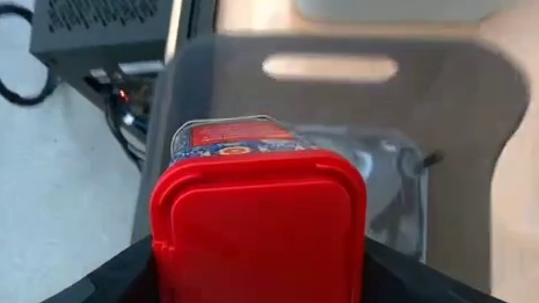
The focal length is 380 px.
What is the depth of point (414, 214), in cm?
20.6
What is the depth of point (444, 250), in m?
0.201
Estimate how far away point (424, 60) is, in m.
0.150
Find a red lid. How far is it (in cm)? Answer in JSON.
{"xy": [257, 214], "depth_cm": 7.9}
